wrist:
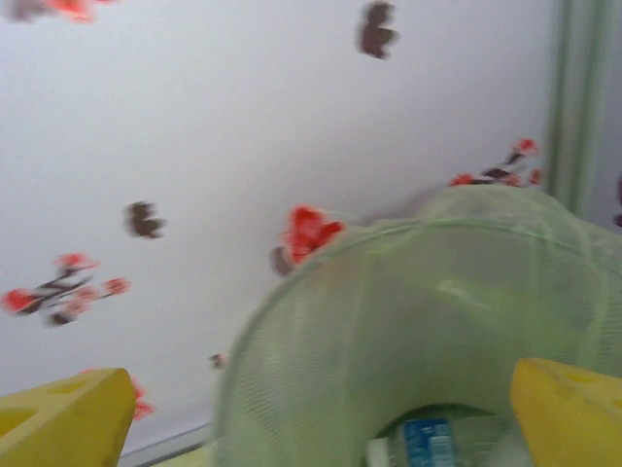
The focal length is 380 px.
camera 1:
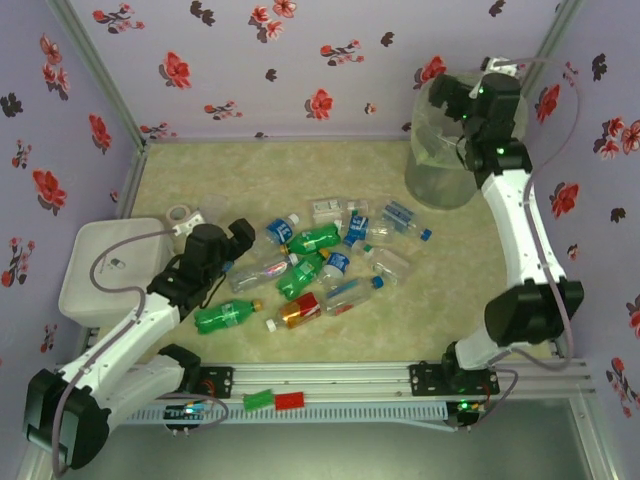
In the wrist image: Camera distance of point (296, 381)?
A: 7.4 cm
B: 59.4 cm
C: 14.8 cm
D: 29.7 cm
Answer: D
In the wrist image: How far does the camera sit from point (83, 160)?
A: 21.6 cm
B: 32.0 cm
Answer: B
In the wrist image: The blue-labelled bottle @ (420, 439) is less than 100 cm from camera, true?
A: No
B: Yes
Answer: B
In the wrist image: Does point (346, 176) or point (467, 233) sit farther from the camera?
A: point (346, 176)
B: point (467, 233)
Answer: A
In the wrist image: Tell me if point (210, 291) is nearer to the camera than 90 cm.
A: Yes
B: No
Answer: A
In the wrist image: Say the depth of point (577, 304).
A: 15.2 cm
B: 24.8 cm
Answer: B
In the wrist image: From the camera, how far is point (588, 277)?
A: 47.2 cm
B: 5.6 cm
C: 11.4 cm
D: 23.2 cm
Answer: D
